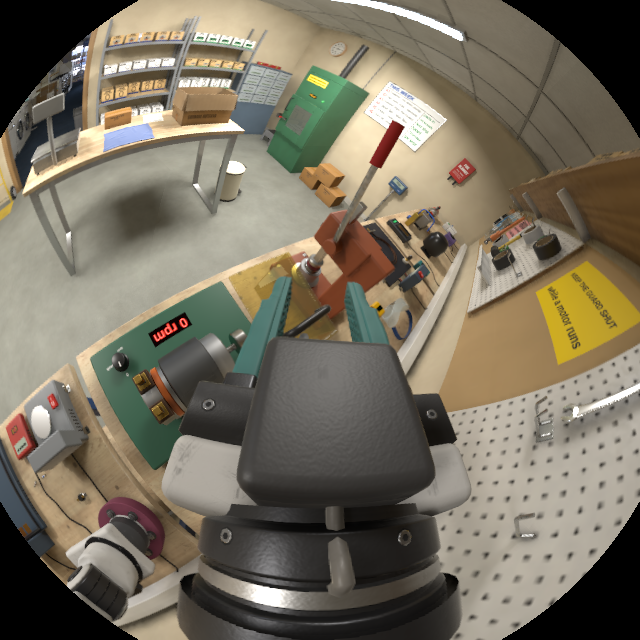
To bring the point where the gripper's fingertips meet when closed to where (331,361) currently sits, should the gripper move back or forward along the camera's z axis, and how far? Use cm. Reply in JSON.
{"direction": "back", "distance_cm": 12.2}

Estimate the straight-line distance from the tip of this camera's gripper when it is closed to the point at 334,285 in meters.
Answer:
0.47

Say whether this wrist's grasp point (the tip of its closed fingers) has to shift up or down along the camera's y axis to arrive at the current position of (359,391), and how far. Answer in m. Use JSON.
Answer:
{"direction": "down", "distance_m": 0.037}

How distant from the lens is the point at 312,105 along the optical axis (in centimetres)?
180.7

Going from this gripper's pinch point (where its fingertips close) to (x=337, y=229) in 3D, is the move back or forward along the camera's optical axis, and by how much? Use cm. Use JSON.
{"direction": "forward", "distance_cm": 34.4}

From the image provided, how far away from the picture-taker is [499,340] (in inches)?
18.23

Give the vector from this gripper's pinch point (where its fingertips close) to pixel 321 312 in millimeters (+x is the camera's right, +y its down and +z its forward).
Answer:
(3, 14, 98)

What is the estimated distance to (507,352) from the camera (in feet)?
1.31

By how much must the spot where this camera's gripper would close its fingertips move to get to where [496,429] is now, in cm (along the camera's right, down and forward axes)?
(28.6, 20.0, 7.9)

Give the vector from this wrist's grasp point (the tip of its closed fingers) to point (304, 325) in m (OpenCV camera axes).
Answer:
(-0.016, 0.029, 0.079)

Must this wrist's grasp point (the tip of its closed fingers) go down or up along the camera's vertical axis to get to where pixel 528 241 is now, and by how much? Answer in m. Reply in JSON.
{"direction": "up", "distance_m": 0.336}

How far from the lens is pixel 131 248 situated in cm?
125.2

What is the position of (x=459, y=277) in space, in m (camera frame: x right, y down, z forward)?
(1.020, -0.311, 1.380)

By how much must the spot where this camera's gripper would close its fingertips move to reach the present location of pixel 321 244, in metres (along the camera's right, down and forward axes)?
(0.005, -0.178, 0.400)

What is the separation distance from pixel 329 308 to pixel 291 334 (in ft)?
0.21

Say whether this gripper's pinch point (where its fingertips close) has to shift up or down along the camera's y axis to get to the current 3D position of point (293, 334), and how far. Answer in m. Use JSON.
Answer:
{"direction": "down", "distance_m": 0.039}

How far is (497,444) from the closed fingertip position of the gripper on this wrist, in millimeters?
347

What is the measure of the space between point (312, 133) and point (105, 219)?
8.202ft

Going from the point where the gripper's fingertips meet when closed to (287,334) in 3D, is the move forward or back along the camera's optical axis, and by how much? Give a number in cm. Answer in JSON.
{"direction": "forward", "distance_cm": 7.4}
